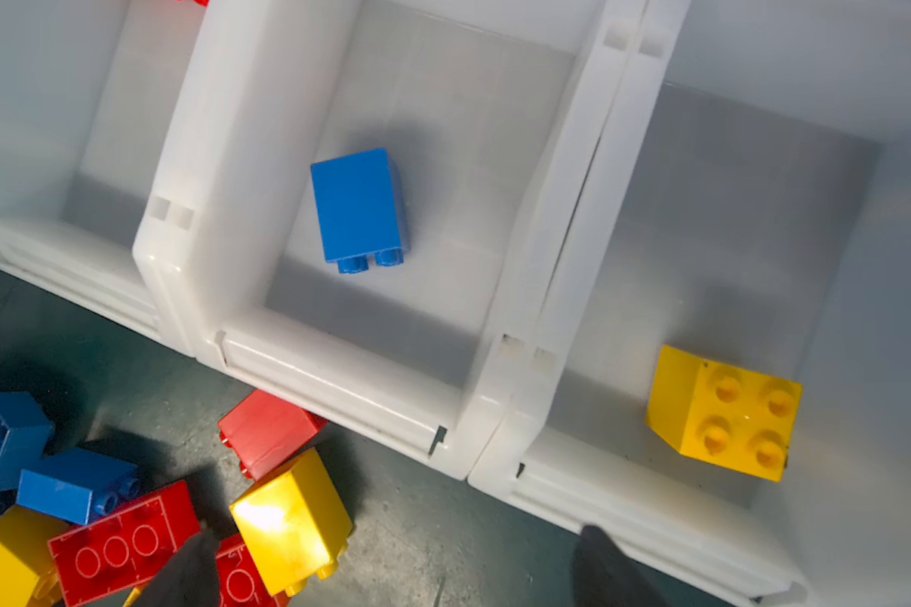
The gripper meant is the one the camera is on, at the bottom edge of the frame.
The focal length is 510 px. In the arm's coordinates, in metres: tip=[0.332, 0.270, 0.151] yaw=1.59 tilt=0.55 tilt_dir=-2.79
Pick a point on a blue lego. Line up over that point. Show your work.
Blue lego: pixel (358, 186)
Where the gripper would land: (426, 436)
Gap right in the image ~ -0.028 m
Gap up in the image ~ 0.090 m
Image right, in the arm's axes = (cos(yaw), sin(yaw)) = (cos(1.59), sin(1.59)) = (-0.019, 1.000)
Image up, in the arm's axes = (-sin(yaw), cos(yaw)) = (-1.000, -0.019)
Move = gap right * image right + gap up * image up = -0.028 * (-0.019, 1.000) + 0.090 * (-1.000, -0.019) = (-0.089, -0.030) m
New position = tip + move = (0.332, 0.270) + (-0.089, -0.030) = (0.243, 0.240) m
Length of the move = sqrt((-0.089)**2 + (-0.030)**2) = 0.094 m
Lined up already (within 0.02 m)? 0.094 >= 0.02, so no
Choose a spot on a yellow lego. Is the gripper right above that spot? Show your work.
Yellow lego: pixel (720, 409)
Where the gripper would land: (426, 436)
Gap right in the image ~ 0.099 m
Gap up in the image ~ 0.012 m
Image right, in the arm's axes = (cos(yaw), sin(yaw)) = (cos(1.59), sin(1.59)) = (-0.019, 1.000)
Image up, in the arm's axes = (-sin(yaw), cos(yaw)) = (-1.000, -0.019)
Move = gap right * image right + gap up * image up = 0.099 * (-0.019, 1.000) + 0.012 * (-1.000, -0.019) = (-0.014, 0.099) m
New position = tip + move = (0.332, 0.270) + (-0.014, 0.099) = (0.318, 0.369) m
Length of the move = sqrt((-0.014)**2 + 0.099**2) = 0.100 m
Lined up (within 0.02 m)? 0.100 >= 0.02, so no
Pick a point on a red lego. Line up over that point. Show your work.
Red lego: pixel (111, 557)
Where the gripper would land: (426, 436)
Gap right in the image ~ -0.149 m
Gap up in the image ~ -0.064 m
Image right, in the arm's axes = (cos(yaw), sin(yaw)) = (cos(1.59), sin(1.59)) = (-0.019, 1.000)
Image up, in the arm's axes = (-sin(yaw), cos(yaw)) = (-1.000, -0.019)
Move = gap right * image right + gap up * image up = -0.149 * (-0.019, 1.000) + (-0.064) * (-1.000, -0.019) = (0.067, -0.148) m
New position = tip + move = (0.332, 0.270) + (0.067, -0.148) = (0.399, 0.122) m
Length of the move = sqrt(0.067**2 + (-0.148)**2) = 0.162 m
Lined up already (within 0.02 m)? 0.162 >= 0.02, so no
